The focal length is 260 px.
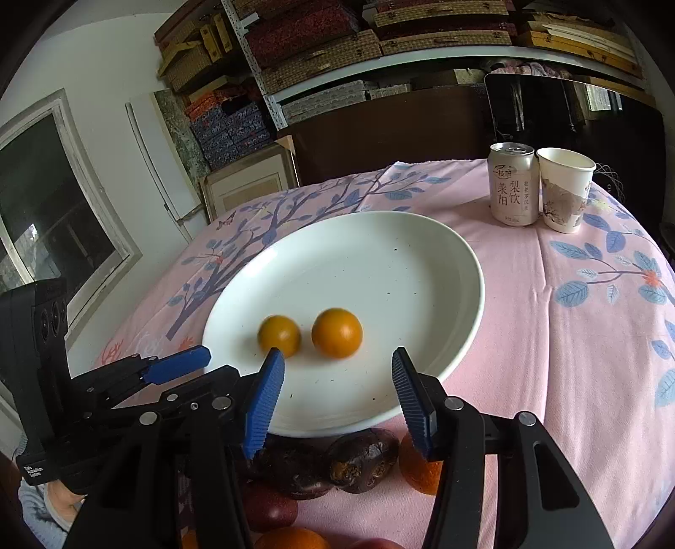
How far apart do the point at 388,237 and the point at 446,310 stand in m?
0.13

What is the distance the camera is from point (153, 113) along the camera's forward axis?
3.019 feet

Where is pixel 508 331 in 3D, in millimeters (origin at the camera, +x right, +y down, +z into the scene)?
(128, 33, 165)

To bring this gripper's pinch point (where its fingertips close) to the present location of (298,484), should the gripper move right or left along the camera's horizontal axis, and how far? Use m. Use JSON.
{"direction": "left", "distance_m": 0.023}

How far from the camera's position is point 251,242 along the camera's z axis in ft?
1.40

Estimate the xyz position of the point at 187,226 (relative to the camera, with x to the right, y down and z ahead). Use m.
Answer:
(-0.885, -0.362, 1.306)

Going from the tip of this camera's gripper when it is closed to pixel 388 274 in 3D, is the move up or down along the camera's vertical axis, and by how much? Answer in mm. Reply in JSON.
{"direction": "up", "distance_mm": 50}

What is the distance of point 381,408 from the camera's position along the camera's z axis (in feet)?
0.44

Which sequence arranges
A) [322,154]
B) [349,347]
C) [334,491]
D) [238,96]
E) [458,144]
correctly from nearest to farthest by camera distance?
[334,491] → [349,347] → [458,144] → [322,154] → [238,96]

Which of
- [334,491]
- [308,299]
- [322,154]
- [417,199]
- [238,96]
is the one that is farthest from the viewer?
[238,96]

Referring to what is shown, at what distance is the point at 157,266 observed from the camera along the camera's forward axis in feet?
3.75

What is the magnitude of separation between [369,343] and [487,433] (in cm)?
13.6

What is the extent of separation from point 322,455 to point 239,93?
68.59 inches

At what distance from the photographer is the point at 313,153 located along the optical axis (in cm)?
105.4

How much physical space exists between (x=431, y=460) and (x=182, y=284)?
0.47 m

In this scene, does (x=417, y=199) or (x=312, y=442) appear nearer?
(x=312, y=442)

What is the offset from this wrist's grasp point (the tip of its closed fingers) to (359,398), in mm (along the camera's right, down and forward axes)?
(12, 37, 33)

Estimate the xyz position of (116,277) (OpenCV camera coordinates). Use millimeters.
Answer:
(-1117, -55, 947)

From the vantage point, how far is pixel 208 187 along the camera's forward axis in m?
1.28

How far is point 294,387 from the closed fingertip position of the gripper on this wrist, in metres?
0.08

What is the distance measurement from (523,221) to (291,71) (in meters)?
1.10

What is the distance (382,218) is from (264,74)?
43.51 inches

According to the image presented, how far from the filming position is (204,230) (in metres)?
0.61

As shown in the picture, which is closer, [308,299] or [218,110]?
[308,299]

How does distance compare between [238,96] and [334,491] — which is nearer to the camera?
[334,491]

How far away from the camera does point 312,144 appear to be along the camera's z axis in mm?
1033

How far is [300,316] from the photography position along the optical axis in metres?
0.25
